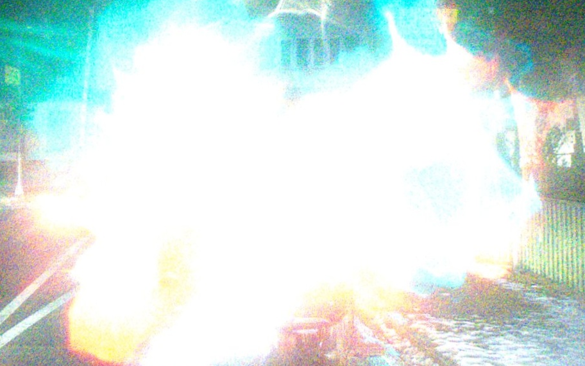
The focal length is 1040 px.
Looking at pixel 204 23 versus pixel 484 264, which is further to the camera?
pixel 204 23

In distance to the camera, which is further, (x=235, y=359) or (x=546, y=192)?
(x=546, y=192)

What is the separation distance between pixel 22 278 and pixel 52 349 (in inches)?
204

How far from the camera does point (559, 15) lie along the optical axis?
1154cm

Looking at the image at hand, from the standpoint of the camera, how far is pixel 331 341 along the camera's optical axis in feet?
24.1

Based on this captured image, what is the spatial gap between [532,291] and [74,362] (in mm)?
5419

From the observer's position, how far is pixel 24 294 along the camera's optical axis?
1123 cm

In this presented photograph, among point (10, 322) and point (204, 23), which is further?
point (204, 23)

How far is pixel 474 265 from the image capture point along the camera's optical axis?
13367 mm

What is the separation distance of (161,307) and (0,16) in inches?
2653

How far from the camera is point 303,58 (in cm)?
4807

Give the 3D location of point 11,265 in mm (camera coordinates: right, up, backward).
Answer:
(-4058, -1135, -14766)

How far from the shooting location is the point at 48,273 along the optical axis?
43.8 ft

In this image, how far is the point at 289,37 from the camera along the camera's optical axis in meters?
47.9

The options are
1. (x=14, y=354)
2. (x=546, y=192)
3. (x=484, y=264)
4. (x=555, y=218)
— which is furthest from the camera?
(x=484, y=264)

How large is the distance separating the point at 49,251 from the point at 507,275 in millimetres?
7709

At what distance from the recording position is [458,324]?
29.4ft

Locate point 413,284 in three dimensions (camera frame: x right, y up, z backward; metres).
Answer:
(1.34, -1.07, -11.65)

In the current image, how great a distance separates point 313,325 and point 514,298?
399 cm

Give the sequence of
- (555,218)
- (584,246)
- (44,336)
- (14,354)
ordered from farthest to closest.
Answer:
(555,218) → (584,246) → (44,336) → (14,354)

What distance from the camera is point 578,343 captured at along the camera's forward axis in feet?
26.6

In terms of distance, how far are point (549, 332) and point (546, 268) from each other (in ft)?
9.83

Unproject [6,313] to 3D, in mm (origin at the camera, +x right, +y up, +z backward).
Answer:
(-2773, -1208, -9932)
